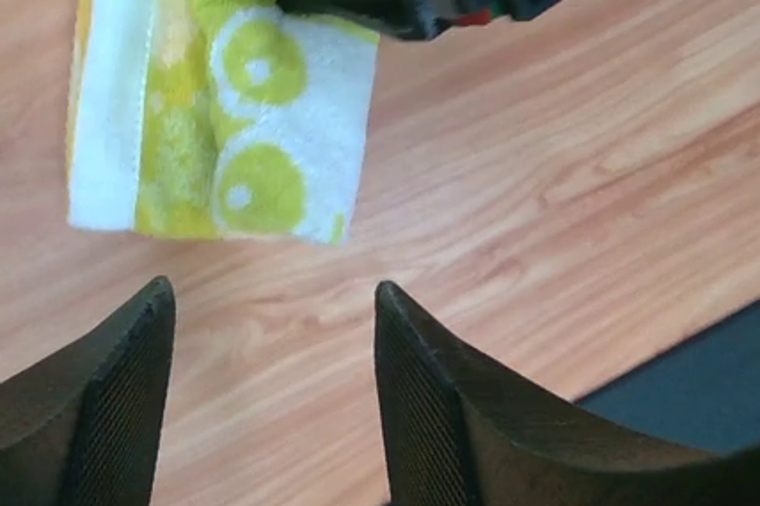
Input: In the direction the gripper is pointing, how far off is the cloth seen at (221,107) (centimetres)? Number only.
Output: 6.4
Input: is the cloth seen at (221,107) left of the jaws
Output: yes
